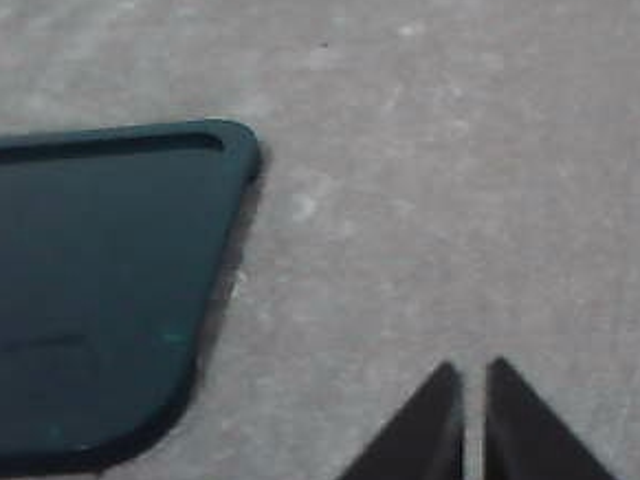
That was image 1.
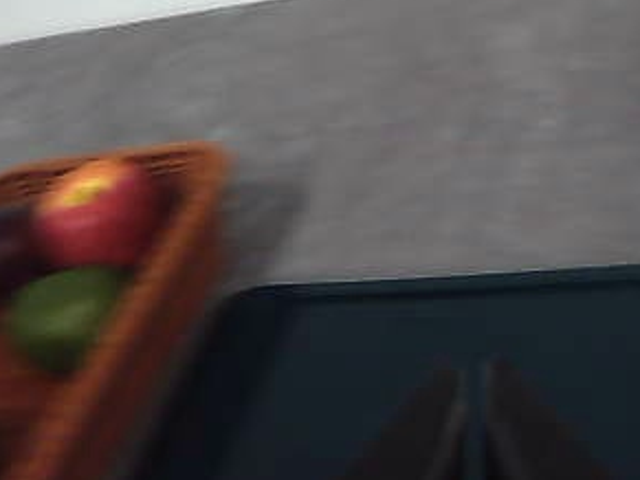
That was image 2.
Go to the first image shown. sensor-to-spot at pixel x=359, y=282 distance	32 centimeters
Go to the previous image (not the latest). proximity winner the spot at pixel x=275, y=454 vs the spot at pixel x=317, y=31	The spot at pixel x=275, y=454
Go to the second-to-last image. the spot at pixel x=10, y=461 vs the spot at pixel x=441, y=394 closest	The spot at pixel x=441, y=394
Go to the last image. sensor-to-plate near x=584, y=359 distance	45 centimeters
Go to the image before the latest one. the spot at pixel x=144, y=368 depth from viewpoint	30 centimeters
